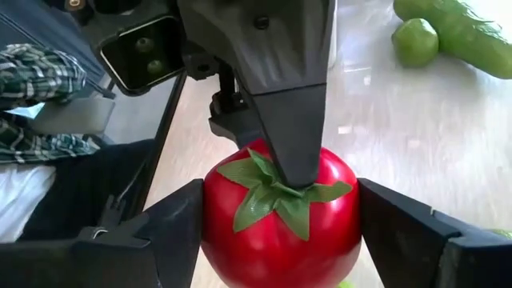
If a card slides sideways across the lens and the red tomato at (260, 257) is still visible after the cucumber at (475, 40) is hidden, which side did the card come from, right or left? right
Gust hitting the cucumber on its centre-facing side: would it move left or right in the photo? right
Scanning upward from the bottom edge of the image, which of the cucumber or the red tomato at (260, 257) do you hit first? the red tomato
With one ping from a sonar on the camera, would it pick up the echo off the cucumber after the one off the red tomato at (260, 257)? yes
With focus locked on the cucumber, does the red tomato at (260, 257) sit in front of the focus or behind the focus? in front of the focus
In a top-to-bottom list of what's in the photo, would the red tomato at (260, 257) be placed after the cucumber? yes
